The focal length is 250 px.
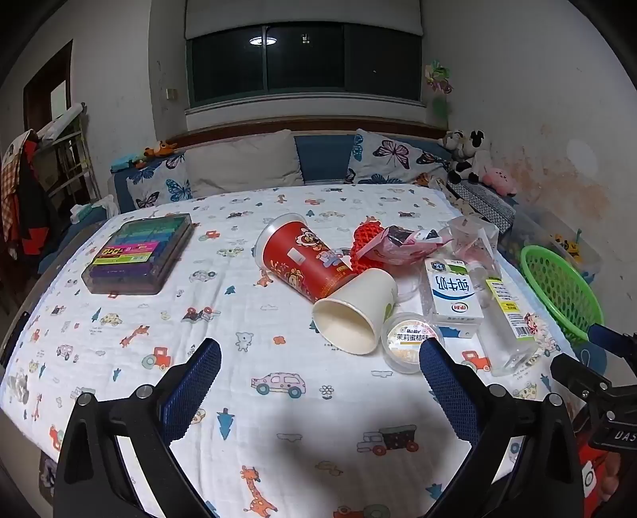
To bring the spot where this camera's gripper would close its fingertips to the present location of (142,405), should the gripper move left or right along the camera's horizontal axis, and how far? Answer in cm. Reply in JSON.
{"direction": "left", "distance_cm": 5.6}

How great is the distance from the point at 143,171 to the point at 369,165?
1296 millimetres

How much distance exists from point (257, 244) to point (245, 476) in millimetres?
261

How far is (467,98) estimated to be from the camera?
112.8 cm

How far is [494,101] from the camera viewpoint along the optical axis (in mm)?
904

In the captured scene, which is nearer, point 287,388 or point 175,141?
point 287,388

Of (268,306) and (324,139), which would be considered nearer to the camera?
(268,306)

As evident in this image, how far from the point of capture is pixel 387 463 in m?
0.157

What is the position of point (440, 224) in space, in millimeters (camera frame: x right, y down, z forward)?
(267, -100, 479)

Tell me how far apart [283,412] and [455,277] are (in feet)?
0.843

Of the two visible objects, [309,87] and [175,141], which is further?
[309,87]

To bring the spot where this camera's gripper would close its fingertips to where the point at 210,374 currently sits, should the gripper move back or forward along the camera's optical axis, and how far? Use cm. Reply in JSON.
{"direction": "back", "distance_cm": 3.7}

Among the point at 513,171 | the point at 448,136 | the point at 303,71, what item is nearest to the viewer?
the point at 513,171

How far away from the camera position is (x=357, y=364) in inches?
9.46

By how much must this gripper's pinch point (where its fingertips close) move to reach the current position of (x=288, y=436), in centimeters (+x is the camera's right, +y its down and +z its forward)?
(-2.6, 11.2, 5.1)

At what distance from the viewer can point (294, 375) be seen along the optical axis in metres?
0.231

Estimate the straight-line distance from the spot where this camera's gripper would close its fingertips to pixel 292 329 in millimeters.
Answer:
154

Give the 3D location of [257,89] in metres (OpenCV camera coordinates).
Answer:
(-0.510, -1.527, 1.610)

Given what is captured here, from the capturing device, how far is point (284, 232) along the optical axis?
0.978ft

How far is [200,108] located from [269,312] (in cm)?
208.1

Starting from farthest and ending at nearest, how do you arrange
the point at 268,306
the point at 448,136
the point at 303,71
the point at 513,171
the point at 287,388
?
the point at 303,71
the point at 448,136
the point at 513,171
the point at 268,306
the point at 287,388

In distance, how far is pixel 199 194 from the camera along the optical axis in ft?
3.634

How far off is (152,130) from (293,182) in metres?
1.039

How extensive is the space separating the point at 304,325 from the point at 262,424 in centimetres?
12.6

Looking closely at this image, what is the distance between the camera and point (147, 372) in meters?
0.217

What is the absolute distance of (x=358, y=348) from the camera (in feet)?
0.824

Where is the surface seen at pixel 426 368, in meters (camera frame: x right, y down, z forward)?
(0.049, 0.044, 0.098)
